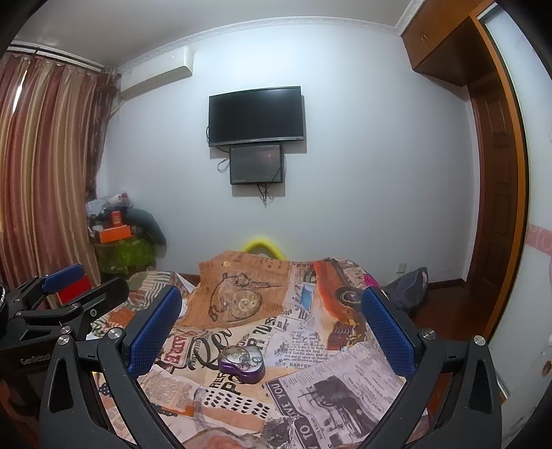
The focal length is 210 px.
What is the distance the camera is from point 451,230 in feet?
4.673

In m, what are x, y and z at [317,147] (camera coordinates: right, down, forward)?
(0.362, -0.602, 1.481)

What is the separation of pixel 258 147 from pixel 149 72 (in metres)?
1.392

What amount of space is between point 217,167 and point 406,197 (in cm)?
154.5

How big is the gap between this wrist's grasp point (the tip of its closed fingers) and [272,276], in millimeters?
787

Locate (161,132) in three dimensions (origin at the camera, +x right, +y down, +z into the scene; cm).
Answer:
(-97.4, -86.6, 161.5)

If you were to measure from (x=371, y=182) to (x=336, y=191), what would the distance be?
295 mm

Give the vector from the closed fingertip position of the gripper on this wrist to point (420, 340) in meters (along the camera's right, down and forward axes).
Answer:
(0.064, 0.011, -0.065)

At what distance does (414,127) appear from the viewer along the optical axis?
1.309m

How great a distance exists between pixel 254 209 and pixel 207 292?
92.7 centimetres

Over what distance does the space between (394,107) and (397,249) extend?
1.182 metres

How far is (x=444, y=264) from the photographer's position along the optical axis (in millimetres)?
1504

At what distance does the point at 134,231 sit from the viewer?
1.517 meters

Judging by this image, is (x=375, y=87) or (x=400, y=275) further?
(x=400, y=275)

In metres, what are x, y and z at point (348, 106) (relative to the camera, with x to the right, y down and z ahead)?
(0.613, -0.939, 1.373)

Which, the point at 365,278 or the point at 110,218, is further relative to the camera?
the point at 110,218

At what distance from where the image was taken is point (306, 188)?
1560 mm

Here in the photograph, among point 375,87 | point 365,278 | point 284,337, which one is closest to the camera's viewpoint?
point 284,337

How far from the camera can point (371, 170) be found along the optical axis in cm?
145.4

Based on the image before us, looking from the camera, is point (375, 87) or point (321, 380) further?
point (375, 87)

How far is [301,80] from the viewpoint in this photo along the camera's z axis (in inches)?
54.19

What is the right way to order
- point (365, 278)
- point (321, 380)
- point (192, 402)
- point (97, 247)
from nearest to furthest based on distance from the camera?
point (192, 402), point (321, 380), point (365, 278), point (97, 247)

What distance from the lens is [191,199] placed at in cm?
170.0

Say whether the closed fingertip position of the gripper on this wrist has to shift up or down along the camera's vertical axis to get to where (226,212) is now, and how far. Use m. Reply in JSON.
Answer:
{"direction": "up", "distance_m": 0.159}

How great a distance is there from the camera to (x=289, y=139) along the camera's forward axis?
1.438 meters

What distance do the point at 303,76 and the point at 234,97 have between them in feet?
1.888

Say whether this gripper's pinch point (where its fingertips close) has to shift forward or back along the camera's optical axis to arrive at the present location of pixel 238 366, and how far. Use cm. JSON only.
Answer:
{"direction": "forward", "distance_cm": 24.2}
